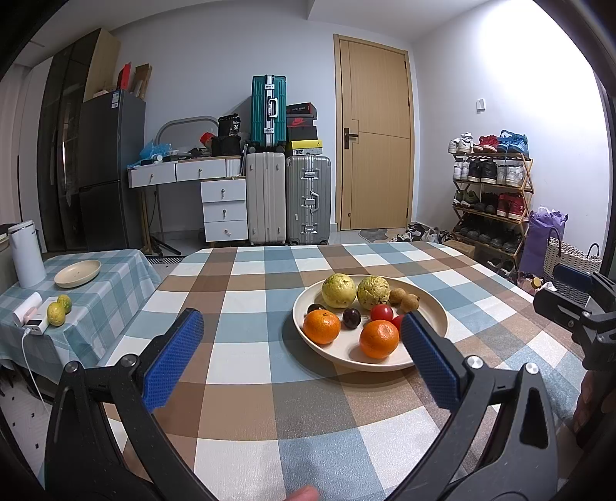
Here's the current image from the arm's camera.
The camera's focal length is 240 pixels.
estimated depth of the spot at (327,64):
95.7 inches.
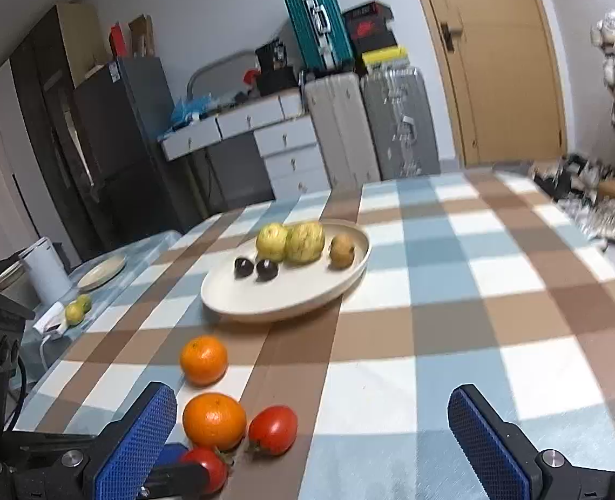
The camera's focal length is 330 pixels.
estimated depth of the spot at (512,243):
13.0 inches.
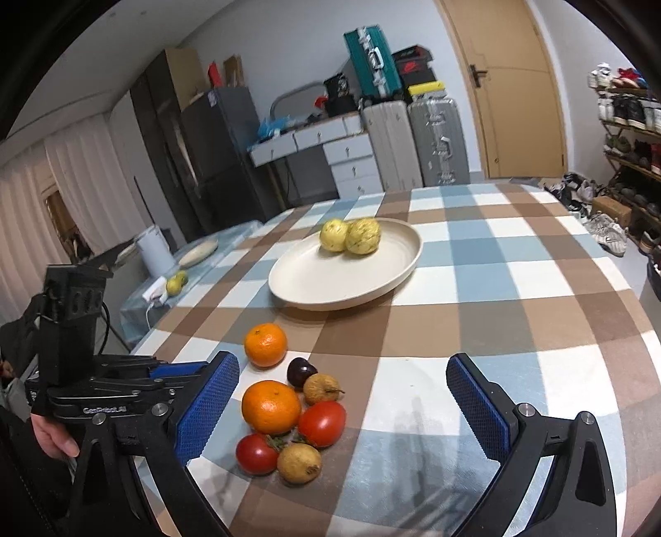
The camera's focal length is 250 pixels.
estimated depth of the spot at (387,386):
7.2 inches.
